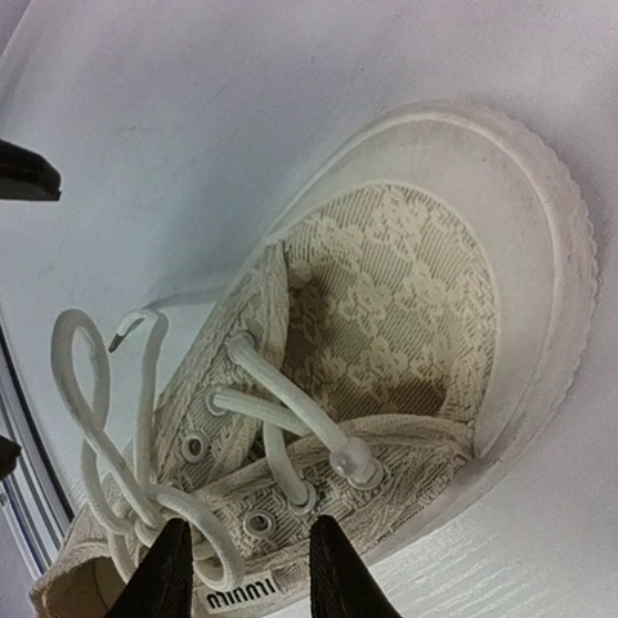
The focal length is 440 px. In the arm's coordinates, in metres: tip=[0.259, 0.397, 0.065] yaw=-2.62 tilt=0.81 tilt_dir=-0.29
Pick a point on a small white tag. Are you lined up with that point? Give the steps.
Small white tag: pixel (259, 589)
Going straight down, the gripper lands at: (288, 516)
Gap right in the picture ≈ -0.008 m
Gap up in the picture ≈ -0.024 m
Picture right, in the arm's axes = (cos(yaw), sin(yaw)) = (cos(-2.62), sin(-2.62)) = (-0.867, -0.498)
Picture up, in the arm's axes = (-sin(yaw), cos(yaw)) = (0.498, -0.867)
Move = gap right × picture right + gap up × picture up = -0.008 × (-0.867, -0.498) + (-0.024) × (0.498, -0.867) = (-0.005, 0.025) m
Goal = tip + move = (0.259, 0.397) + (-0.005, 0.025) = (0.254, 0.422) m
Length of the move = √((-0.005)² + 0.025²) = 0.025 m
Lined up (within 0.02 m)? 0.025 ≥ 0.02, so no
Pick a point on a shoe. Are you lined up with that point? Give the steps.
Shoe: pixel (392, 346)
Going straight down, the gripper lands at: (288, 516)
Gap right in the picture ≈ 0.020 m
Gap up in the picture ≈ 0.043 m
Picture right, in the arm's axes = (cos(yaw), sin(yaw)) = (cos(-2.62), sin(-2.62)) = (-0.867, -0.498)
Picture up, in the arm's axes = (-sin(yaw), cos(yaw)) = (0.498, -0.867)
Move = gap right × picture right + gap up × picture up = 0.020 × (-0.867, -0.498) + 0.043 × (0.498, -0.867) = (0.004, -0.047) m
Goal = tip + move = (0.259, 0.397) + (0.004, -0.047) = (0.263, 0.350) m
Length of the move = √(0.004² + (-0.047)²) = 0.047 m
Lined up (within 0.02 m)? 0.047 ≥ 0.02, so no
